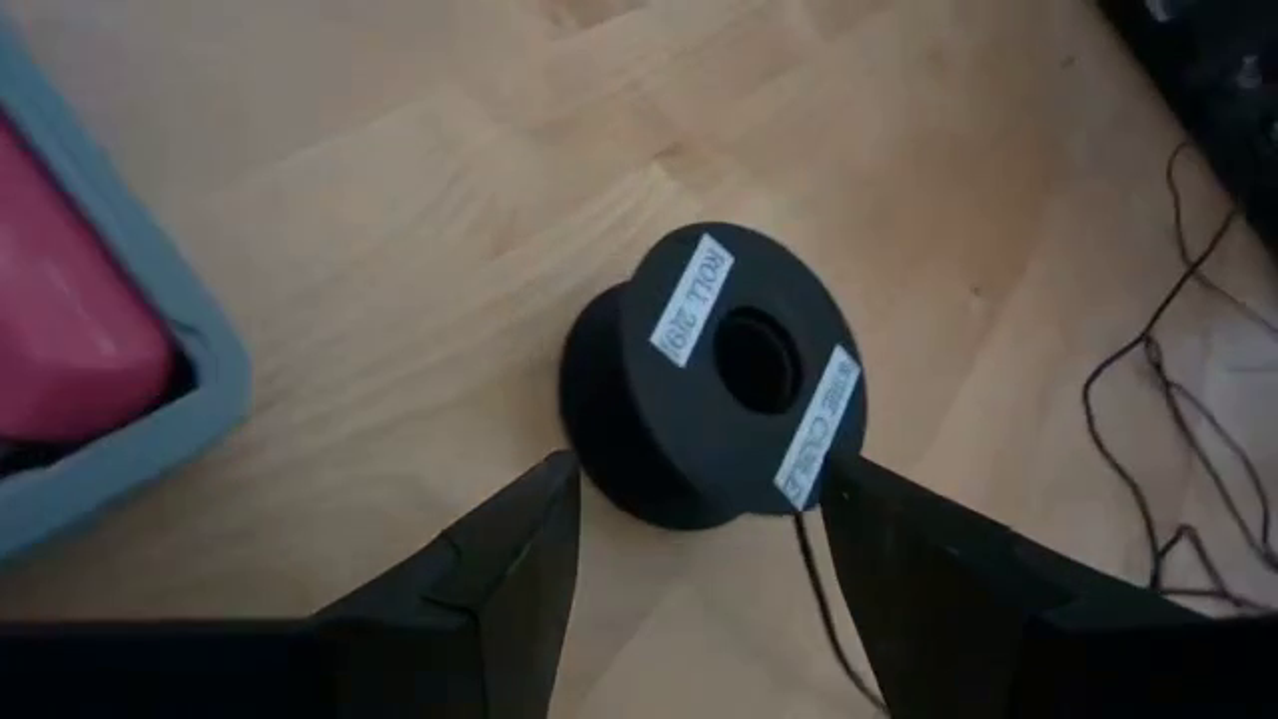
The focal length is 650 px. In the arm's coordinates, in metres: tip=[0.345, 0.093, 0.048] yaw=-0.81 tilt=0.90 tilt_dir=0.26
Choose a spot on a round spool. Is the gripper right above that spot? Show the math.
Round spool: at (711, 382)
Going straight down, the gripper lands at: (570, 523)
Error right in the picture ~ 0.014 m
Error up in the picture ~ 0.025 m
Picture right, in the arm's axes = (cos(yaw), sin(yaw)) = (cos(-0.81), sin(-0.81)) = (0.689, -0.724)
Picture up, in the arm's axes = (-sin(yaw), cos(yaw)) = (0.724, 0.689)
Move = error right * picture right + error up * picture up = 0.014 * (0.689, -0.724) + 0.025 * (0.724, 0.689) = (0.028, 0.007) m
Goal = tip + move = (0.345, 0.093) + (0.028, 0.007) = (0.373, 0.100) m
Distance to move = sqrt(0.028**2 + 0.007**2) = 0.029 m
Lined up (within 0.02 m)? 0.029 >= 0.02, so no
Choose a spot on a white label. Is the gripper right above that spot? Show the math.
White label: at (689, 306)
Going straight down, the gripper lands at: (570, 523)
Error right in the picture ~ 0.009 m
Error up in the picture ~ 0.041 m
Picture right, in the arm's axes = (cos(yaw), sin(yaw)) = (cos(-0.81), sin(-0.81)) = (0.689, -0.724)
Picture up, in the arm's axes = (-sin(yaw), cos(yaw)) = (0.724, 0.689)
Move = error right * picture right + error up * picture up = 0.009 * (0.689, -0.724) + 0.041 * (0.724, 0.689) = (0.036, 0.022) m
Goal = tip + move = (0.345, 0.093) + (0.036, 0.022) = (0.381, 0.115) m
Distance to move = sqrt(0.036**2 + 0.022**2) = 0.042 m
Lined up (within 0.02 m)? 0.042 >= 0.02, so no
